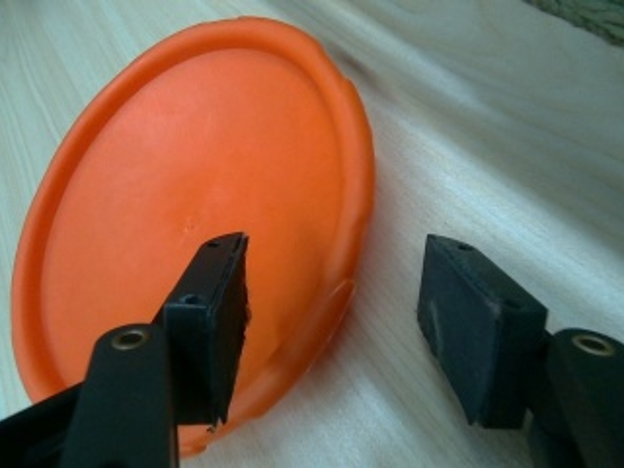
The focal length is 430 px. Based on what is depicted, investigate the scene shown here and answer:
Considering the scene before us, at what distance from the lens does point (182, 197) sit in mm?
153

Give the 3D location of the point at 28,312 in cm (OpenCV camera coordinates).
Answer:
(-10.8, 3.0, 15.5)

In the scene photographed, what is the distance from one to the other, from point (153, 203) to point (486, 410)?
0.131m

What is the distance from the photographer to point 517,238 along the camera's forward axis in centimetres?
10.7

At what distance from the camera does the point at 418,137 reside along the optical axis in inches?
5.02

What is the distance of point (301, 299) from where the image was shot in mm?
121

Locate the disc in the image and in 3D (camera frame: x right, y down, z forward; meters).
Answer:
[192, 195], at (-0.044, -0.014, 0.152)

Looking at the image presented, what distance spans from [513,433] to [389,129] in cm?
8.8

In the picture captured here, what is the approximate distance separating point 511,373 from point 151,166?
14.1 cm

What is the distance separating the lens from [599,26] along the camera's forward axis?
4.29 inches

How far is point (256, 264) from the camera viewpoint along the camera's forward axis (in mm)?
126

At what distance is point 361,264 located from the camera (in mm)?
124

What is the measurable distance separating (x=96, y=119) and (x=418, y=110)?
131 mm

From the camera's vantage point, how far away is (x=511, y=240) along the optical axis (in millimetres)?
108

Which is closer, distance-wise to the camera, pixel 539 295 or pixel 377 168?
pixel 539 295

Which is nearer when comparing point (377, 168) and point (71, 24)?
point (377, 168)

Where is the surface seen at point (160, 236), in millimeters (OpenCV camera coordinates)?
(-56, 1, 153)

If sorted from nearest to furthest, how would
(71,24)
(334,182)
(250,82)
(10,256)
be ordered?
(334,182)
(250,82)
(10,256)
(71,24)
